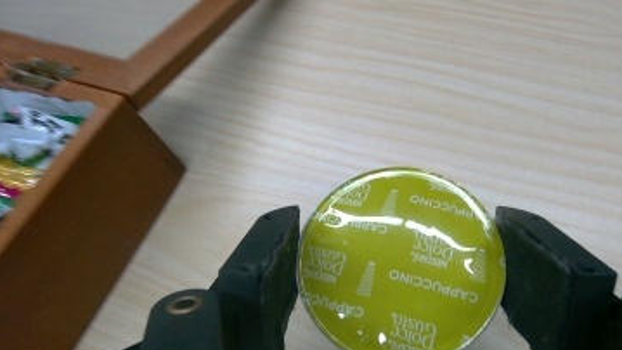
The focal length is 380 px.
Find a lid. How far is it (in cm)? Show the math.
Pixel: (402, 272)
Endpoints: (298, 267), (503, 267)
Span in pixels = 503 - 298 = 205 px
Real span ~ 4.6 cm
Distance = focal length * real span / span in pixels = 380 * 4.6 / 205 = 8.5 cm
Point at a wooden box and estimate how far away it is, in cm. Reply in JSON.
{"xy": [71, 231], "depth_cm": 13.3}
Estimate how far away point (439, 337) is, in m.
0.079
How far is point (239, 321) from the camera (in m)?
0.067
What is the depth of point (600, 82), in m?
0.193
